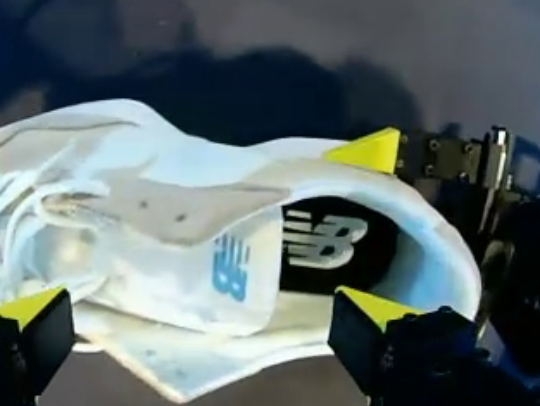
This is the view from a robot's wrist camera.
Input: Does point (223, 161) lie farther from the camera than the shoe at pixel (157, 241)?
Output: yep
